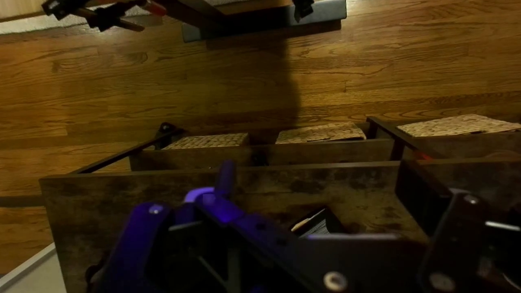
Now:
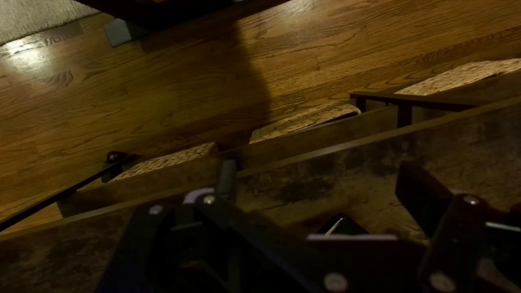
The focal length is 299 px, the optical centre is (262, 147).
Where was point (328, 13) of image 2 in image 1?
[363, 47]
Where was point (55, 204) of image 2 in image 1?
[127, 157]
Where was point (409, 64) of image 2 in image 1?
[423, 103]
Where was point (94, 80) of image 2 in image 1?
[163, 63]
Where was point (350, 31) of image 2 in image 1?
[378, 65]
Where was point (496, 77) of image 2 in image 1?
[478, 134]
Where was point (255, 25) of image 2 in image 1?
[300, 45]
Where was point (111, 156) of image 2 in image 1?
[164, 126]
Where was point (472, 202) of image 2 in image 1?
on the gripper
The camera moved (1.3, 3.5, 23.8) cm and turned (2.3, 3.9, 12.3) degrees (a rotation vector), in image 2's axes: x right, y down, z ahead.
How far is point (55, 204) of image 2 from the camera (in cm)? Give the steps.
Match in image 1: (127, 157)
Lens distortion: small
With the camera's turn undone = (127, 157) rotated by (-2.3, -3.9, -12.3) degrees = (108, 201)
Shift in x = 108 − 55 = 53 px
Pixels from centre = 108 − 262 = -154 px
Depth = (focal length × move right − pixels from centre × move ahead) / shift = (299 × 1.3 − (-154) × 23.8) / 53 = (388.7 − (-3665.2)) / 53 = 4053.9 / 53 = 76.5 cm
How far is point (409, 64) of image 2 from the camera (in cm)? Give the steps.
Match in image 1: (423, 103)
Lens distortion: small
With the camera's turn undone = (423, 103) rotated by (-2.3, -3.9, -12.3) degrees = (386, 87)
Shift in x = 386 − 409 = -23 px
Pixels from centre = 386 − 262 = 124 px
Depth = (focal length × move right − pixels from centre × move ahead) / shift = (299 × 1.3 − 124 × 23.8) / (-23) = (388.7 − 2951.2) / (-23) = -2562.5 / (-23) = 111.4 cm
